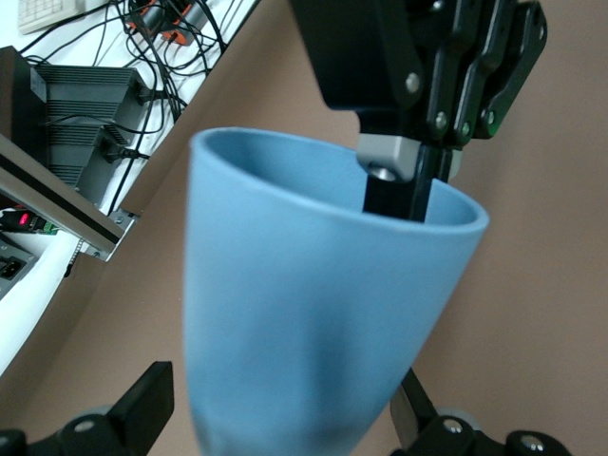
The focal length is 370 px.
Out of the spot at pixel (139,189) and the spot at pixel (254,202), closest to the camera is the spot at pixel (254,202).
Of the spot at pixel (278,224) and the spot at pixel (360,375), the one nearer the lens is the spot at pixel (278,224).
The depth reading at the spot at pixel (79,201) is 436mm.
